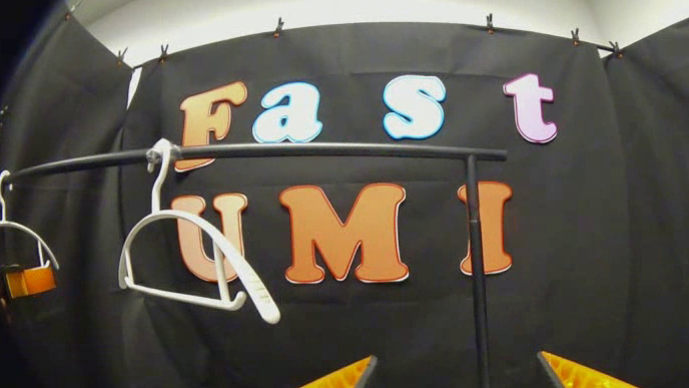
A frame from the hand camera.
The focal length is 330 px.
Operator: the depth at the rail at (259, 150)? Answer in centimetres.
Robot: The depth is 37.6 cm.
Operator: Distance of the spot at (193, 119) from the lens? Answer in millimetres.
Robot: It's 1103 mm away.
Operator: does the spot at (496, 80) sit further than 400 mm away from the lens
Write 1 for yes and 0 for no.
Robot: 1
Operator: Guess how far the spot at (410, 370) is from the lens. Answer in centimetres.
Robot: Looks like 86.8 cm.
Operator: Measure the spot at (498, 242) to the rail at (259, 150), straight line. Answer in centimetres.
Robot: They're about 79.8 cm apart.
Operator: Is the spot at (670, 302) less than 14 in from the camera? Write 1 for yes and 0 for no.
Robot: 0
